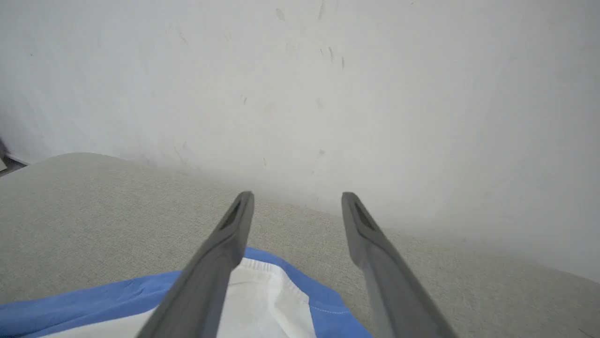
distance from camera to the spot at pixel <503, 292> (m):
0.25
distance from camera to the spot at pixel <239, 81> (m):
0.41
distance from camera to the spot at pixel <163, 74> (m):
0.46
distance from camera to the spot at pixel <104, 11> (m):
0.43
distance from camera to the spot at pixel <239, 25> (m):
0.35
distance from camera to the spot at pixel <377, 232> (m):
0.08
